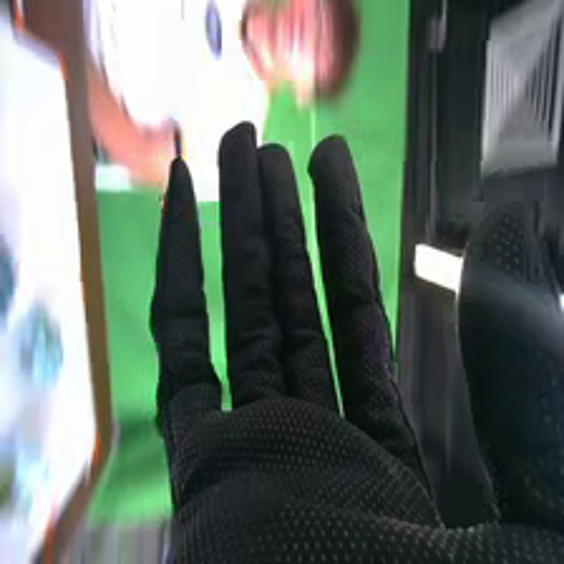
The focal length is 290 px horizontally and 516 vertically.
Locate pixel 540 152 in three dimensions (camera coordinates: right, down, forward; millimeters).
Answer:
(1698, -478, 1877)

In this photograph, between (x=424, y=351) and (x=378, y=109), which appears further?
(x=424, y=351)

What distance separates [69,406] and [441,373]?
273.7 centimetres

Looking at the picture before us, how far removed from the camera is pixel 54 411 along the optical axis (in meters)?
0.321

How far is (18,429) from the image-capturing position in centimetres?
27.2

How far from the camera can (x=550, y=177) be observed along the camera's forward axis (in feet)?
6.090

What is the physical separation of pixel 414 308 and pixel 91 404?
286.5 centimetres

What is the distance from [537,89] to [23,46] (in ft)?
8.287

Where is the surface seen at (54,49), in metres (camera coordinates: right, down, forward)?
(-0.276, -0.156, 0.338)

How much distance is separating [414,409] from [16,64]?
10.509 feet

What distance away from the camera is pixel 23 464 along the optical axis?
0.275m

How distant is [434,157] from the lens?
114.35 inches

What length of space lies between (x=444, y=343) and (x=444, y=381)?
0.193 metres

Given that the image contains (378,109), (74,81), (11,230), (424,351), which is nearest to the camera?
(11,230)

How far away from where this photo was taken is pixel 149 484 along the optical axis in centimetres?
136.3

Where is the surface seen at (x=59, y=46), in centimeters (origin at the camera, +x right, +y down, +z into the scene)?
(-27.8, -16.2, 34.8)

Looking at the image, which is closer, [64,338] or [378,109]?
[64,338]

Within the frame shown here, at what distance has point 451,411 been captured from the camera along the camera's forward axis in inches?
95.12

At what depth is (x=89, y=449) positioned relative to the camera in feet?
1.306

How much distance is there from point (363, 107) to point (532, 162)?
4.350 ft

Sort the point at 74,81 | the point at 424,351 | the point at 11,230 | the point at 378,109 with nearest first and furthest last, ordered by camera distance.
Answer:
1. the point at 11,230
2. the point at 74,81
3. the point at 378,109
4. the point at 424,351

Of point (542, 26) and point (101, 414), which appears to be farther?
point (542, 26)

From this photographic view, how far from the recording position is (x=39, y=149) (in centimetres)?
30.7
